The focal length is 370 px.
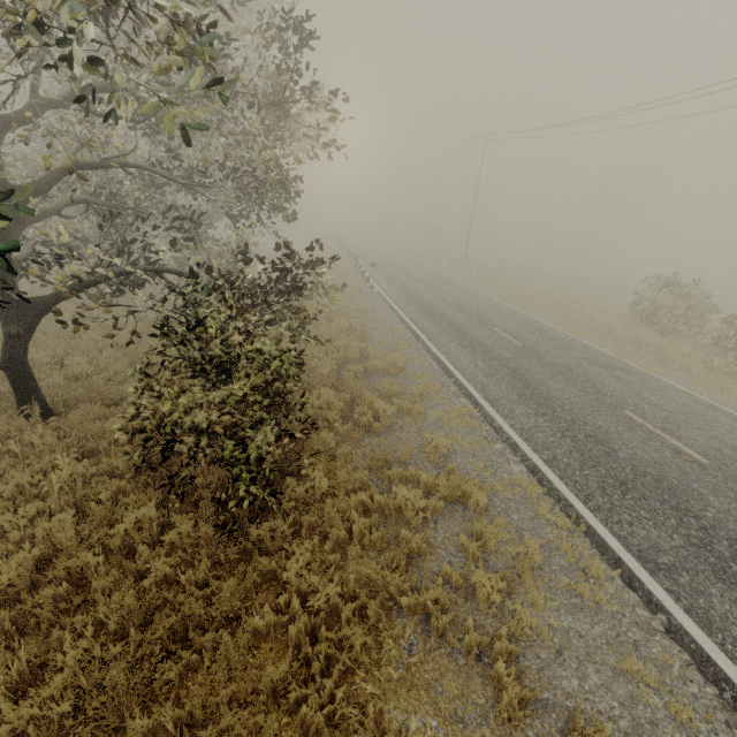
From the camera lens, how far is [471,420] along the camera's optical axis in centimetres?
909

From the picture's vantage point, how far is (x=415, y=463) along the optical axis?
758cm

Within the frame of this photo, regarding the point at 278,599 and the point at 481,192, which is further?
the point at 481,192

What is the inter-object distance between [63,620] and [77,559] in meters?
1.17

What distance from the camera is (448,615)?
4434 mm

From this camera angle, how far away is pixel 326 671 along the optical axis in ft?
13.8

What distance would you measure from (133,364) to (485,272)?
31.5 metres

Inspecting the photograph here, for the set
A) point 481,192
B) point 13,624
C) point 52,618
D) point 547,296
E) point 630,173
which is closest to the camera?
point 52,618

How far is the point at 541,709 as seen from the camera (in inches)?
153

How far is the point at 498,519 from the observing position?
6145 millimetres

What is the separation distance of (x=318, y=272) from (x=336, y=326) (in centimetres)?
651

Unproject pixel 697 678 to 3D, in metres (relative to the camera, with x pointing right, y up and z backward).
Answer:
(3.76, -3.55, -4.21)

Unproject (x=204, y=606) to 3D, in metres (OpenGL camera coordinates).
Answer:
(-1.93, -2.80, -4.34)

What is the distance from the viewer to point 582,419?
30.3ft

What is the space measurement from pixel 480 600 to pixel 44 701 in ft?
16.1

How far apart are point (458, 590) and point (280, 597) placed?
2.40 m

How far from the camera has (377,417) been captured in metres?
9.15

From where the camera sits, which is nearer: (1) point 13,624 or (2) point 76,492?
(1) point 13,624

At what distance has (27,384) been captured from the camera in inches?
300

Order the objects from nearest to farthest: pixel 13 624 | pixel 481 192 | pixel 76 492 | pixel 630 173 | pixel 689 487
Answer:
pixel 13 624 < pixel 76 492 < pixel 689 487 < pixel 630 173 < pixel 481 192

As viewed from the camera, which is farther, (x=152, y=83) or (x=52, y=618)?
(x=152, y=83)

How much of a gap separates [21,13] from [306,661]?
663cm
